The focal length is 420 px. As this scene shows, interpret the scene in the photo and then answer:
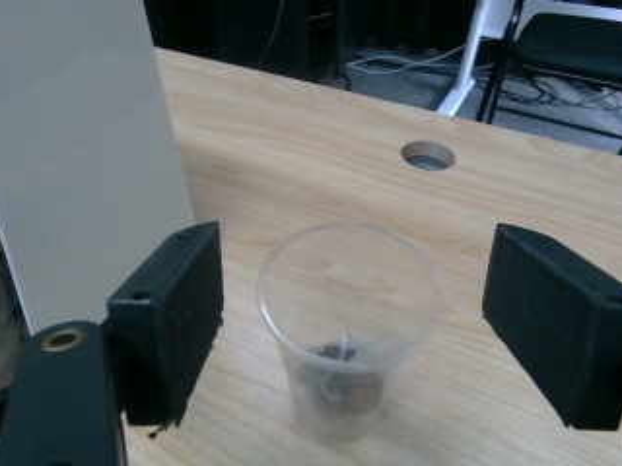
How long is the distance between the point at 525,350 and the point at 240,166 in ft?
1.068

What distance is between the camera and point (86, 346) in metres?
0.063

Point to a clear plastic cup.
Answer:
(348, 325)

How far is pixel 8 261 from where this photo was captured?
0.533 ft

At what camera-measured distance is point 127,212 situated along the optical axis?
0.213m

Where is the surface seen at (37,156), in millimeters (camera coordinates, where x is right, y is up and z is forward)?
(-104, 29, 160)

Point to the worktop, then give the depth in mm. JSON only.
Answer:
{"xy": [582, 195], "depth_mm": 353}

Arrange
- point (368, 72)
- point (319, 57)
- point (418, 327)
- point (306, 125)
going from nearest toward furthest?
point (418, 327), point (306, 125), point (319, 57), point (368, 72)

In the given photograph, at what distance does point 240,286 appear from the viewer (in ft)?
0.923

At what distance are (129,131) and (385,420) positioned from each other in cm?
19.2

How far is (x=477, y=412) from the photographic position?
0.220 meters

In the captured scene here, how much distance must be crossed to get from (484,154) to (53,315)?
0.366 metres

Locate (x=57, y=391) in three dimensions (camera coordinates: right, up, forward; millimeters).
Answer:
(-33, -21, 55)

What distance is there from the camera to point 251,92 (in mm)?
490

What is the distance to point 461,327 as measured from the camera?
0.258m

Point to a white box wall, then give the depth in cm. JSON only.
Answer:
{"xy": [55, 154], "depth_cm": 16.7}

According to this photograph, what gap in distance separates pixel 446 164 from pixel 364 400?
291 millimetres

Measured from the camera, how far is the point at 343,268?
19.9 cm

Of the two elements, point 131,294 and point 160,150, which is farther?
point 160,150

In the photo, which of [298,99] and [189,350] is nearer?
[189,350]
